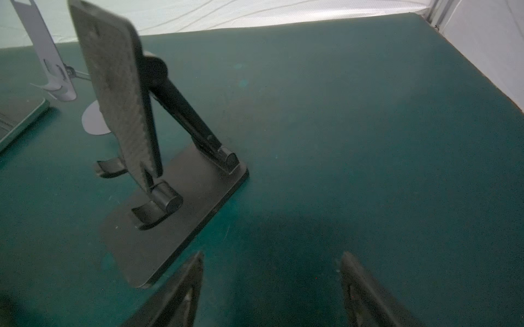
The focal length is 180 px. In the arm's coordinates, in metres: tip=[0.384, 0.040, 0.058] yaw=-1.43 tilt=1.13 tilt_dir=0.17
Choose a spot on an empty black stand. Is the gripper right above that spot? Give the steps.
Empty black stand: at (184, 212)
Going straight down, the gripper lands at: (273, 275)
Gap right in the image ≈ -0.072 m
Gap up in the image ≈ 0.041 m
Image right, in the arm's axes = (cos(yaw), sin(yaw)) = (cos(-1.43), sin(-1.43)) = (0.140, -0.990)
Image up, in the arm's axes = (-sin(yaw), cos(yaw)) = (0.990, 0.140)
Move = gap right × image right + gap up × image up = -0.072 × (0.140, -0.990) + 0.041 × (0.990, 0.140) = (0.031, 0.077) m
New position = tip + move = (0.384, 0.040) + (0.031, 0.077) = (0.415, 0.117) m
Length of the move = √(0.031² + 0.077²) = 0.083 m
Lined up (within 0.02 m)? 0.083 ≥ 0.02, so no
